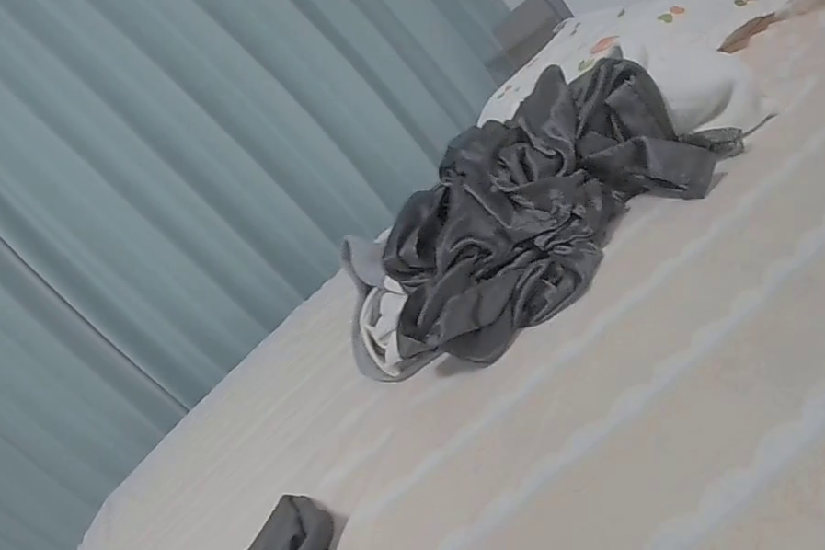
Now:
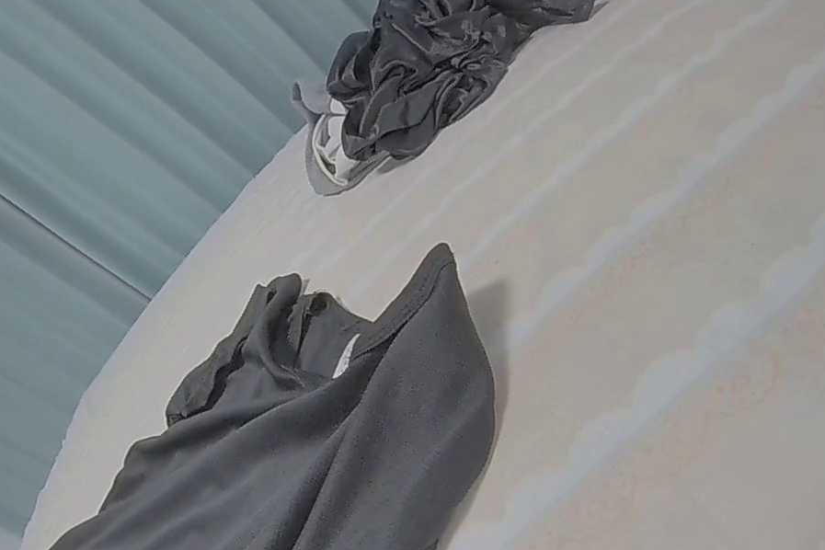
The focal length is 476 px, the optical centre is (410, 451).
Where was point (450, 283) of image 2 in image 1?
out of view
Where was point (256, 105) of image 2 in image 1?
[307, 222]
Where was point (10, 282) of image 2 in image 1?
[45, 369]
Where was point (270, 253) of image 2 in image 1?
[303, 439]
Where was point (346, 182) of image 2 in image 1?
[397, 372]
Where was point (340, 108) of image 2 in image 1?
[397, 287]
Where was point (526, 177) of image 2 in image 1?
[659, 488]
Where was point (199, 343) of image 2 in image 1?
[214, 528]
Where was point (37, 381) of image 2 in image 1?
[61, 470]
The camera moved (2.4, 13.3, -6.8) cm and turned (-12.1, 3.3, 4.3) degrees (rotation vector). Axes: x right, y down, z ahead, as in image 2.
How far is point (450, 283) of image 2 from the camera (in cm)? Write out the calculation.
Same point in image 1: out of view, so can't triangulate
Depth by eye ≈ 19.9 cm
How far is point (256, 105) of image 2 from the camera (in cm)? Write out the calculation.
Same point in image 1: (307, 222)
Lens distortion: too large to triangulate
Depth by eye ≈ 127.4 cm
